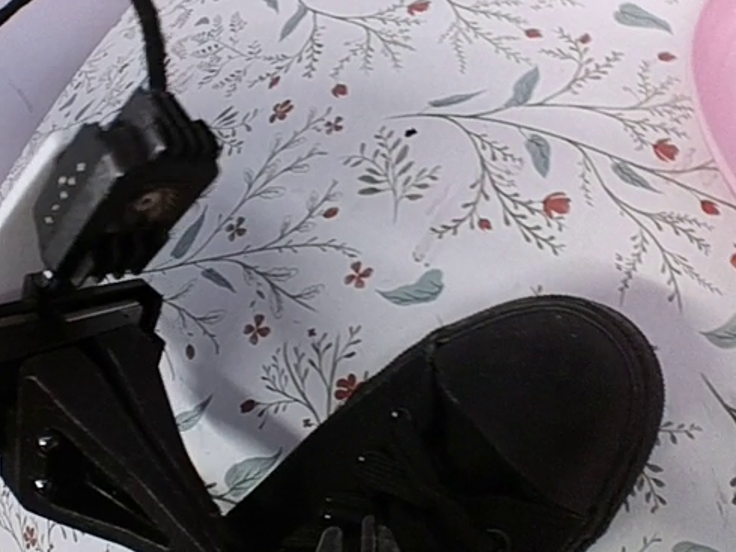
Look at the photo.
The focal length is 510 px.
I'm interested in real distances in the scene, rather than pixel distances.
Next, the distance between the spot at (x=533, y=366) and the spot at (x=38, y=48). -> 67.2 cm
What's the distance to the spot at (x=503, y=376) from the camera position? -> 13.6 cm
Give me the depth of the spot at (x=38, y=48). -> 51.1 cm
